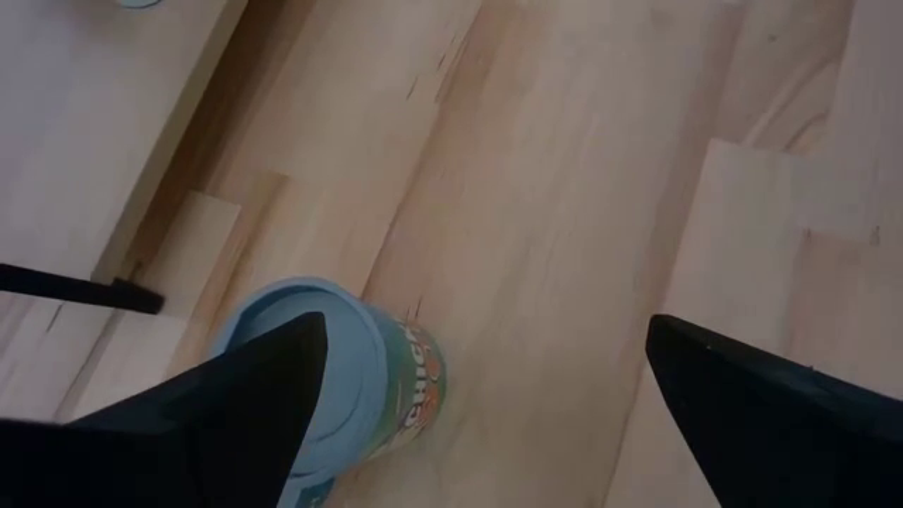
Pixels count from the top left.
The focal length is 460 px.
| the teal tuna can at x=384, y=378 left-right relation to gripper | Left. |
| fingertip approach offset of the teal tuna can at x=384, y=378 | 2.0 cm. |
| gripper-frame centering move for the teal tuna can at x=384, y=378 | 3.1 cm left, 2.5 cm down. |
